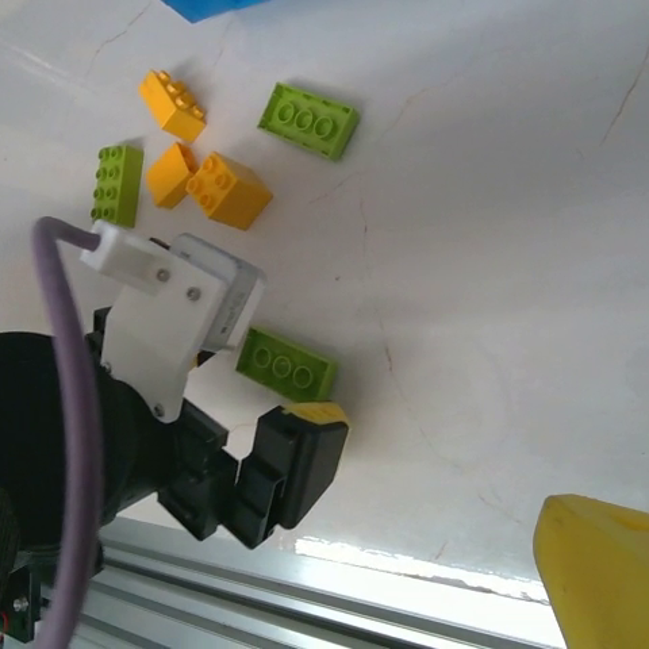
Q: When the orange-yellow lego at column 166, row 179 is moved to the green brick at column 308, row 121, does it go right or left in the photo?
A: Right.
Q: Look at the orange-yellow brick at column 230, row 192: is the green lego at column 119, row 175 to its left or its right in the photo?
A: Left.
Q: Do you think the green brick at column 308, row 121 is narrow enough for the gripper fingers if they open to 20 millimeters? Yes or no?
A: No.
